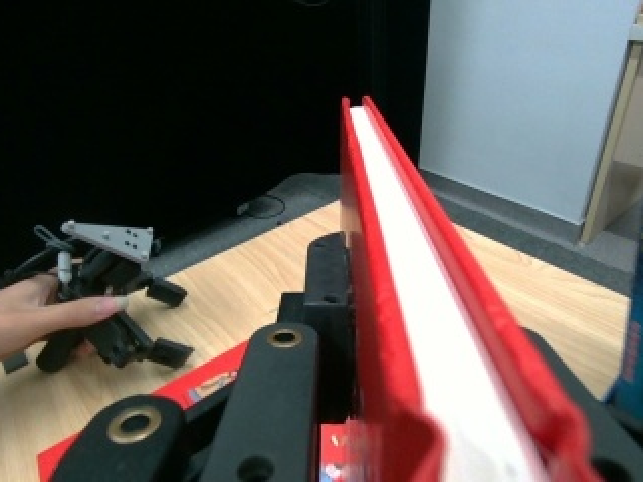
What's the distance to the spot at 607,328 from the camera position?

roughly 0.42 meters

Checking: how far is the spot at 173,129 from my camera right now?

roughly 1.44 meters

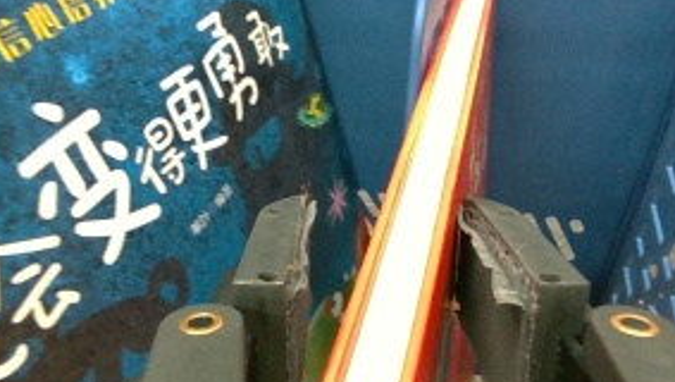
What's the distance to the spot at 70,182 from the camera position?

roughly 0.12 meters

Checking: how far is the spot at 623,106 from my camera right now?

roughly 0.20 meters

